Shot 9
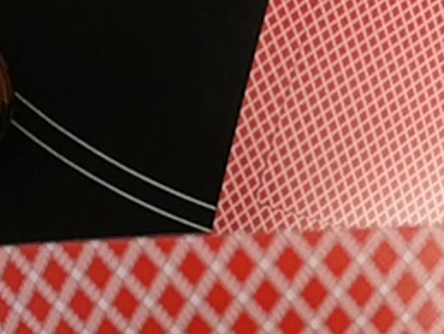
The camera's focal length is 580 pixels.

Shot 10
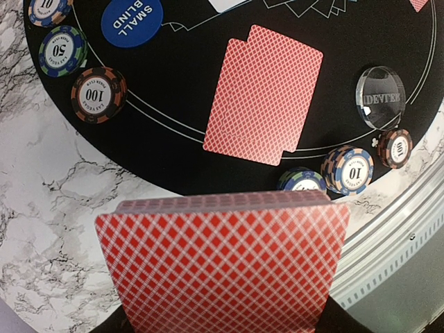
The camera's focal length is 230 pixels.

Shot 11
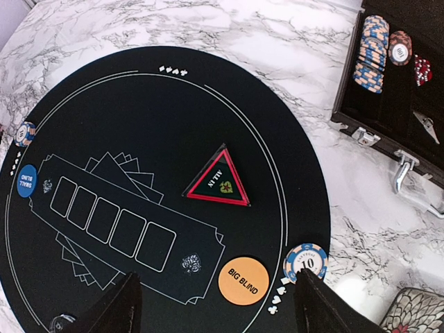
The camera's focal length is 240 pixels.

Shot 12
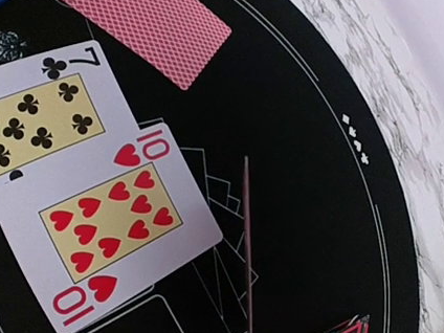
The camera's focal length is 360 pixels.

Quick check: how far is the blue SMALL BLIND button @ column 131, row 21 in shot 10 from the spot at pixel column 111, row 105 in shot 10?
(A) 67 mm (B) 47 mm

(A) 67 mm

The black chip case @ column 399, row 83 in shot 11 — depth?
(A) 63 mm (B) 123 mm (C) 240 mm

(C) 240 mm

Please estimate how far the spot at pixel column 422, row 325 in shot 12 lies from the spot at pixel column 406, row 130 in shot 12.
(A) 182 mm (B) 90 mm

(A) 182 mm

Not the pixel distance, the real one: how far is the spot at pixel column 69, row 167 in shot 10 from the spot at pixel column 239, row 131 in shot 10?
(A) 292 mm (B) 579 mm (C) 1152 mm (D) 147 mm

(D) 147 mm

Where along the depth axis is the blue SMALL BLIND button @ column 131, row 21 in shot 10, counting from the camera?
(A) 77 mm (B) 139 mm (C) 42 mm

(B) 139 mm

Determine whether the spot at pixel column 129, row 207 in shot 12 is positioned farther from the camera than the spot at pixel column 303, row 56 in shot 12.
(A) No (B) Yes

(A) No

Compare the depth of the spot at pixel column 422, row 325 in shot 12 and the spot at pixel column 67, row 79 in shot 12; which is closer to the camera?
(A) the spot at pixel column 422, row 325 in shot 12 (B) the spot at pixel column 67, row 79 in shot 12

(B) the spot at pixel column 67, row 79 in shot 12

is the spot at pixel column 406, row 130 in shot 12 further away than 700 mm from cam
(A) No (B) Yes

(A) No

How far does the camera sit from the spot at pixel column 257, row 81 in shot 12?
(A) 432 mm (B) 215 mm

(B) 215 mm

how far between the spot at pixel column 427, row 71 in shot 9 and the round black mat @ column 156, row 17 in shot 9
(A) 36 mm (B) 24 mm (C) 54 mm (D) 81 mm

(D) 81 mm

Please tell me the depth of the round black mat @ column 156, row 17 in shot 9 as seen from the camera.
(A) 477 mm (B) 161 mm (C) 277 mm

(B) 161 mm

